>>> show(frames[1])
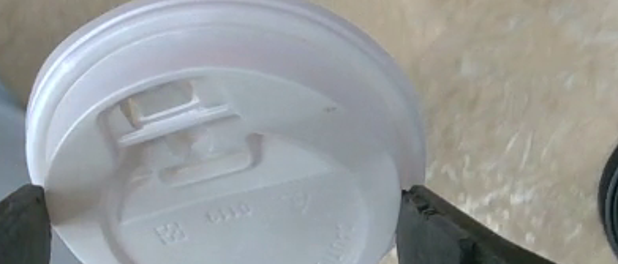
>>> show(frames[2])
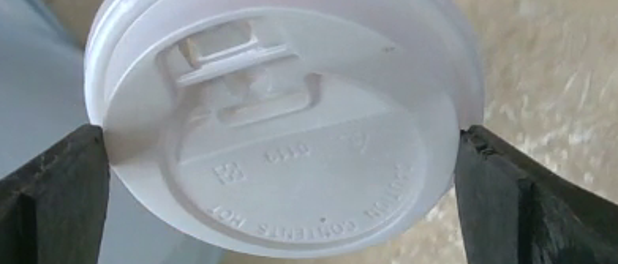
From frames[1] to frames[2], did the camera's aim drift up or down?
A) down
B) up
A) down
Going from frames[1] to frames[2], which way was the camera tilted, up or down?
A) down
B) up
A) down
